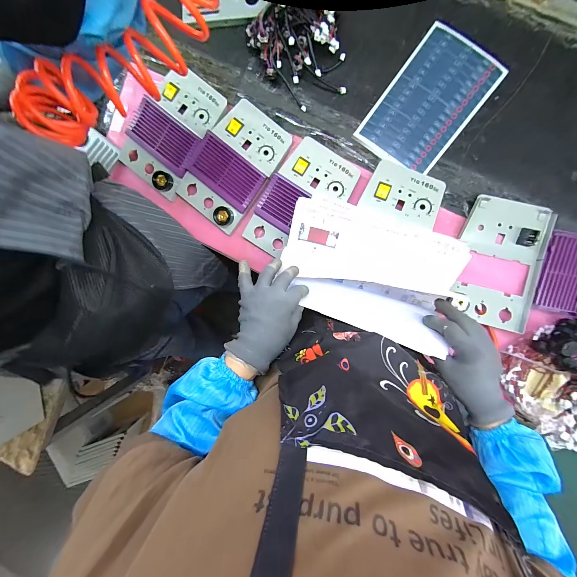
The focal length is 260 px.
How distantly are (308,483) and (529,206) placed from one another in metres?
0.61

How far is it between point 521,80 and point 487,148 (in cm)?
13.1

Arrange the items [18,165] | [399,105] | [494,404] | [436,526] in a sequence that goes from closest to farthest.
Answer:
1. [436,526]
2. [18,165]
3. [494,404]
4. [399,105]

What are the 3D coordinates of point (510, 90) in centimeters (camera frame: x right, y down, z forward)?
(41.5, -36.9, 48.1)

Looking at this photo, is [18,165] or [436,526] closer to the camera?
[436,526]

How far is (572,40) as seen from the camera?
466mm

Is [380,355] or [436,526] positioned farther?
[380,355]

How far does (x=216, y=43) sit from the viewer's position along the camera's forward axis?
54.0 centimetres

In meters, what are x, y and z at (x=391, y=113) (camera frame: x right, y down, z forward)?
(0.203, -0.345, 0.506)

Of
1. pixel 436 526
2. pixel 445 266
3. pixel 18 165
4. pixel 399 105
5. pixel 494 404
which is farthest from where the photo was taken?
pixel 399 105

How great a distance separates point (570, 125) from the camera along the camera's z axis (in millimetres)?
479

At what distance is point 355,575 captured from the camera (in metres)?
0.13

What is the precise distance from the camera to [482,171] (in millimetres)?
497

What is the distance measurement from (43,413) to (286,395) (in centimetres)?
82.7

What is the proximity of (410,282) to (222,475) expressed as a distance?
1.392ft

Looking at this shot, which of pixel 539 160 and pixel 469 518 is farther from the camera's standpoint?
pixel 539 160

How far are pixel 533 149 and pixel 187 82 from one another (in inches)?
27.14

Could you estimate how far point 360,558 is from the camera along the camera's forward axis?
13.8 cm

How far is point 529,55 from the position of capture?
473mm

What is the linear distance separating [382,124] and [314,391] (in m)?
0.53

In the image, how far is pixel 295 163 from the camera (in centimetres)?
50.7

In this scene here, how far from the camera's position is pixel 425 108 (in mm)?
496

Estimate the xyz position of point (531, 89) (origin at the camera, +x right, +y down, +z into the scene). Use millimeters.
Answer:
(451, -369, 477)
